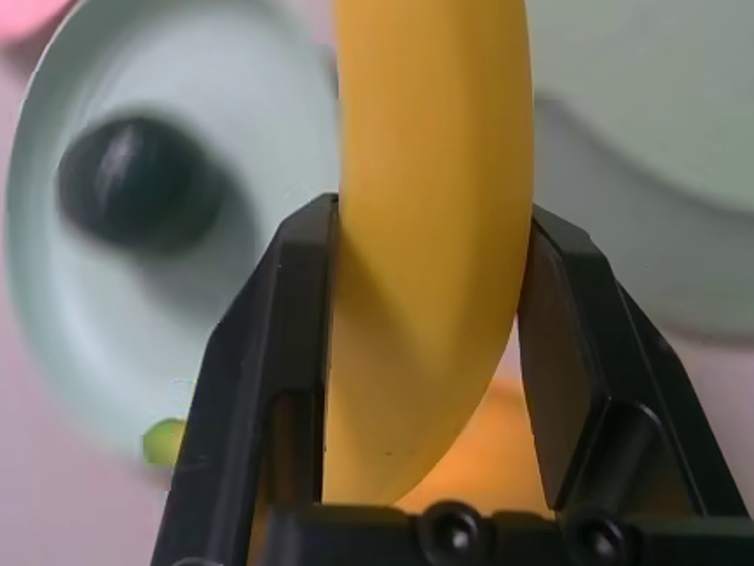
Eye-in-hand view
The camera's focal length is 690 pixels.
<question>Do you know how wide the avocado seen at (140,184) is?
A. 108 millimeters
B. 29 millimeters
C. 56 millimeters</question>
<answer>C.</answer>
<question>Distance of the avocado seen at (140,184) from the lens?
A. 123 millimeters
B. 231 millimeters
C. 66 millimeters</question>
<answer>B.</answer>
